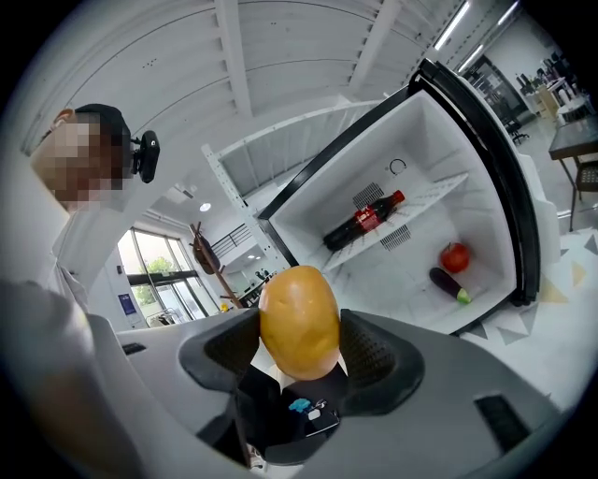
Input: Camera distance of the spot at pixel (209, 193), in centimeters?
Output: 450.9 cm.
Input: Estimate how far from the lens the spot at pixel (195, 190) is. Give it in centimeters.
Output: 391.6 cm.
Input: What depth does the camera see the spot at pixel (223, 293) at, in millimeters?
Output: 5432 mm.
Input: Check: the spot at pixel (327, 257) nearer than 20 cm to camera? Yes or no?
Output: No.
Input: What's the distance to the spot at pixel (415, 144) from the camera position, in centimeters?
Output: 23.9 cm.
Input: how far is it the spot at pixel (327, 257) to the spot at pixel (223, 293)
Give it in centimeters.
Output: 647.3 cm.
